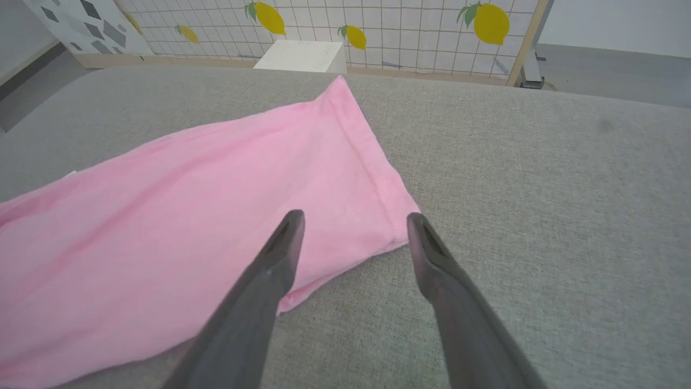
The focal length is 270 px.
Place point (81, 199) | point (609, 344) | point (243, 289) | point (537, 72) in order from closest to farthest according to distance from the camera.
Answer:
point (243, 289) < point (609, 344) < point (81, 199) < point (537, 72)

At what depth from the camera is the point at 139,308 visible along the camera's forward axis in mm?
151

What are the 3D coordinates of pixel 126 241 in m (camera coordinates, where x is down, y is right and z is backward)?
(0.033, -0.149, -0.176)

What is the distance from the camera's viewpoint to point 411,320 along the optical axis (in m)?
0.141

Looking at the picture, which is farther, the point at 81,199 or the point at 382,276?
the point at 81,199

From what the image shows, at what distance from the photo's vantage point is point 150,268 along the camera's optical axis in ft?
0.539

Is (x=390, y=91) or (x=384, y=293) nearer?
(x=384, y=293)

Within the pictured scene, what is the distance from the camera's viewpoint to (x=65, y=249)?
172 millimetres

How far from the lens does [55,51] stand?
138.6 centimetres

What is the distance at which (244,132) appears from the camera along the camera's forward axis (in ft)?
0.742

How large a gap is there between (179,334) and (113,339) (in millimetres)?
38

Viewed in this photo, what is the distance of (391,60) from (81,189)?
75.1 centimetres

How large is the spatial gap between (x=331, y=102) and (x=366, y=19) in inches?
22.92

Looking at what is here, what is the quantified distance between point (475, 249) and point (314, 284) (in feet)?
0.320

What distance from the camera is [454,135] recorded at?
0.216m

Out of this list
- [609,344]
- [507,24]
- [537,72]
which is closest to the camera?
[609,344]

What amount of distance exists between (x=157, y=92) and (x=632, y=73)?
116.3 cm

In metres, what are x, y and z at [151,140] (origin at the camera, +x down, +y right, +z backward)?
(-0.051, -0.190, -0.255)

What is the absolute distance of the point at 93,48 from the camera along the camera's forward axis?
3.586 feet

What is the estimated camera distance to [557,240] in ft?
0.509

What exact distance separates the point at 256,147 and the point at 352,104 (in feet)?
0.300

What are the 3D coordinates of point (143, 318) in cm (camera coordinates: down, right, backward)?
(7.2, -11.6, -14.8)

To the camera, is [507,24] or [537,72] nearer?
[507,24]
